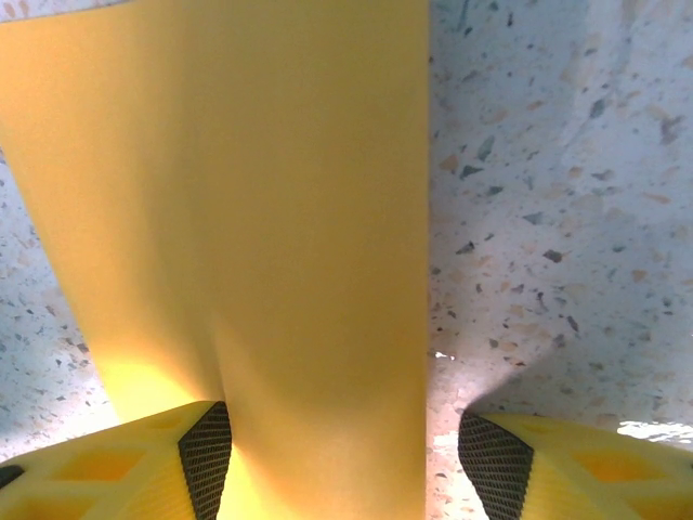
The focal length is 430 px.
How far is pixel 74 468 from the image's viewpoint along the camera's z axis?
0.065m

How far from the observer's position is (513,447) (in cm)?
7.4

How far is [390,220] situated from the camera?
7.3cm

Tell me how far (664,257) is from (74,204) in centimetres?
10.9

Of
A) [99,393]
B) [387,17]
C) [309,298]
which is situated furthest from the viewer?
[99,393]

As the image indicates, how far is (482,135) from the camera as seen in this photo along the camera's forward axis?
2.51 inches

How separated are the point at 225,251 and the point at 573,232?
2.44 inches

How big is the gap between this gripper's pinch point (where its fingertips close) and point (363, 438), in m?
0.006

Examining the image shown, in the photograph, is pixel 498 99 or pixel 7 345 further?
pixel 7 345

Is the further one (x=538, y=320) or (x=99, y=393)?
(x=99, y=393)

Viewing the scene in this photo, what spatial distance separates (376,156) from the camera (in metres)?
0.069

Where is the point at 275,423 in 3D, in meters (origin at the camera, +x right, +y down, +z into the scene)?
(-0.017, 0.037, 0.100)

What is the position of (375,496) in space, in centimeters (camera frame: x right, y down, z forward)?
(0.7, 5.7, 10.3)

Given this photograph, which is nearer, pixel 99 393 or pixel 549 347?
pixel 549 347

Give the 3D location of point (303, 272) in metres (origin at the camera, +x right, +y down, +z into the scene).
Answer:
(-0.008, 0.002, 0.081)

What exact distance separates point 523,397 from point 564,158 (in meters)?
0.046

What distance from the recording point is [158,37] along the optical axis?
0.069 m

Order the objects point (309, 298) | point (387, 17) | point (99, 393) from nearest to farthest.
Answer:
1. point (387, 17)
2. point (309, 298)
3. point (99, 393)

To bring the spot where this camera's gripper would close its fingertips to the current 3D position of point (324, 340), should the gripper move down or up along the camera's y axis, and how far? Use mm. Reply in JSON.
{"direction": "up", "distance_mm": 19}

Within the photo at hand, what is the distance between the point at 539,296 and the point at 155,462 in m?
0.068

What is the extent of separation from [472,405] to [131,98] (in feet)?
0.285

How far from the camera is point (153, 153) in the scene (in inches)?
3.06

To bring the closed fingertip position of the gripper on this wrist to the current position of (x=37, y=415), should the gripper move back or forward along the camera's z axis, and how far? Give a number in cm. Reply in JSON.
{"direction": "forward", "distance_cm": 3.3}

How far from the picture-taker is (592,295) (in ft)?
0.230

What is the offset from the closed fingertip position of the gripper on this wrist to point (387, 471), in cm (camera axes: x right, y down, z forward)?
(0.8, 1.4, 0.6)

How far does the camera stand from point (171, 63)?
7.0cm

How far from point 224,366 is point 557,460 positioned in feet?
0.226
